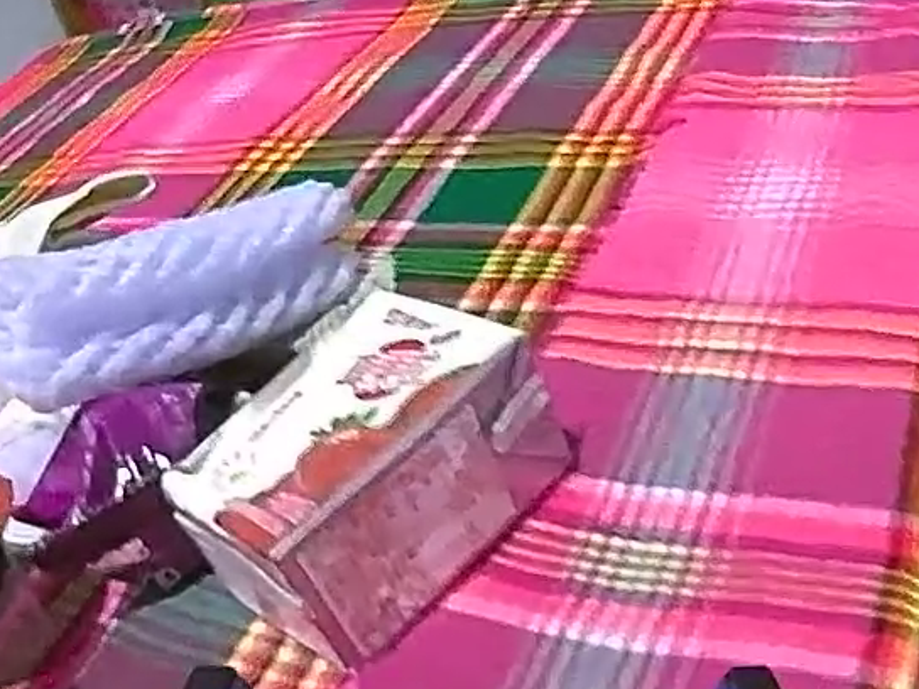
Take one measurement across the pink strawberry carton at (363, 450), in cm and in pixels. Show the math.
Actual span ~ 6.1 cm
Edge pixels: (285, 369), (472, 564)
Span in the image = sqrt((472 - 285)**2 + (564 - 369)**2) = 270 px
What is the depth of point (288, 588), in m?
0.19
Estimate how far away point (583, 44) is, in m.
0.41
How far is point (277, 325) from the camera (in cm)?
27.0
